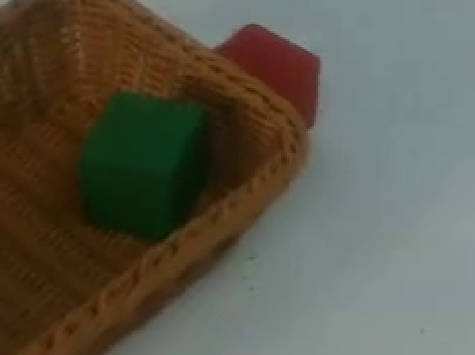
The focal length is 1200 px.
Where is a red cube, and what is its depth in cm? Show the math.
Position in the image: (289, 67)
Opposite edges: (240, 31), (317, 94)
Span in the image = sqrt((317 - 240)^2 + (94 - 31)^2) = 99 px
Real span: about 5.4 cm
Depth = focal length * real span / span in the image = 1200 * 5.4 / 99 = 65.5 cm
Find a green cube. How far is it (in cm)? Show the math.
Position in the image: (144, 153)
Opposite edges: (132, 234), (156, 99)
Span in the image = sqrt((156 - 132)^2 + (234 - 99)^2) = 137 px
Real span: about 6.8 cm
Depth = focal length * real span / span in the image = 1200 * 6.8 / 137 = 59.6 cm
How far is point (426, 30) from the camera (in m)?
0.719
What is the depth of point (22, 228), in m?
0.606
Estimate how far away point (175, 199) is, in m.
0.570
